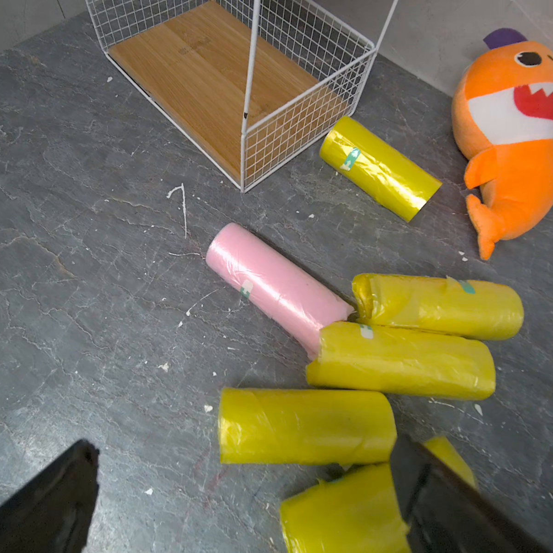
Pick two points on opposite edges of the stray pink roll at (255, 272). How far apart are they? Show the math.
Actual size ≈ 12.3 cm
Edges: (213, 239), (323, 327)
Size in pixels = √((323 − 213)² + (327 − 239)²) = 141 px
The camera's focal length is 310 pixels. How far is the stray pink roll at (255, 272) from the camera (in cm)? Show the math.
Distance = focal length × actual size ÷ size in pixels = 310 × 12.3 ÷ 141 = 27.0 cm
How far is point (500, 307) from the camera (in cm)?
27.0
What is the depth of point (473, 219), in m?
0.328
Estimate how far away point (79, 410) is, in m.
0.264
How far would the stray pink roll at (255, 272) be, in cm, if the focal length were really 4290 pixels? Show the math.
Distance = focal length × actual size ÷ size in pixels = 4290 × 12.3 ÷ 141 = 374.2 cm
